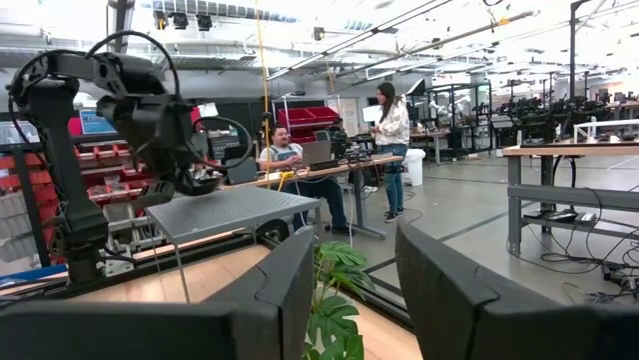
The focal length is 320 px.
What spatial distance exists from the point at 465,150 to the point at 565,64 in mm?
1877

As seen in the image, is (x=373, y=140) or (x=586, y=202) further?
(x=373, y=140)

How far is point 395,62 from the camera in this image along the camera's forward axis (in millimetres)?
5040

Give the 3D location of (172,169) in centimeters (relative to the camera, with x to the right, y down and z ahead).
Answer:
(-24.9, -2.1, 54.8)

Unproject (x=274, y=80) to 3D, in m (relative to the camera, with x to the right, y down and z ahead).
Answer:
(-0.669, -1.508, 4.824)

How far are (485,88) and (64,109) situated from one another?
5.648 metres

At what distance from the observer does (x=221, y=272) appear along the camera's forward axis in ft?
2.144

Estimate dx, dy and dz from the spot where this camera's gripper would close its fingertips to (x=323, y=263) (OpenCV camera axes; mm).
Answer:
(-5, 72, 254)

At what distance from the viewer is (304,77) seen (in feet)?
16.011

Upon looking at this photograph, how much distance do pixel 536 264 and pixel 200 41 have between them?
13.734 feet

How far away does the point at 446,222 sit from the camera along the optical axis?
3.267 metres

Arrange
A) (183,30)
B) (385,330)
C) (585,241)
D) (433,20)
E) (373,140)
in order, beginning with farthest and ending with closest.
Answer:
(433,20), (183,30), (373,140), (585,241), (385,330)

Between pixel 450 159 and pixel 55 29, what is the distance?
599.0 cm

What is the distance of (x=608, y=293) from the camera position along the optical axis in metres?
1.815

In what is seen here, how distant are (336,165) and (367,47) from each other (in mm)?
2771

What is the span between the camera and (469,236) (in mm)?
2867

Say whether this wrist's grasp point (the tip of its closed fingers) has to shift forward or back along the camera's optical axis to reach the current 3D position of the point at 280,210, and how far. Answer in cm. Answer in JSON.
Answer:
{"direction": "forward", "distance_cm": 38.7}

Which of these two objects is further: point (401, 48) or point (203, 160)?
point (401, 48)

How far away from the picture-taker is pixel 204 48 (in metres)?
4.251

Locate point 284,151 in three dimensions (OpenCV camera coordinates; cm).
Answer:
(-30.9, -26.9, 287.0)

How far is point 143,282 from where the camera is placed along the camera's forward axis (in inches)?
25.28

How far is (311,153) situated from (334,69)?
2549 mm

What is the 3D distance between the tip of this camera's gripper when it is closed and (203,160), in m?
0.484

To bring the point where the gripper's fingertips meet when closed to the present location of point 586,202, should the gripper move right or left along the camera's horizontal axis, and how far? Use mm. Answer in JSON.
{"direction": "right", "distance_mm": 1661}

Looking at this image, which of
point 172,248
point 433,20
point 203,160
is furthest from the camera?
point 433,20

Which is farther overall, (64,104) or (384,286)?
(384,286)

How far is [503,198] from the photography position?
12.482 ft
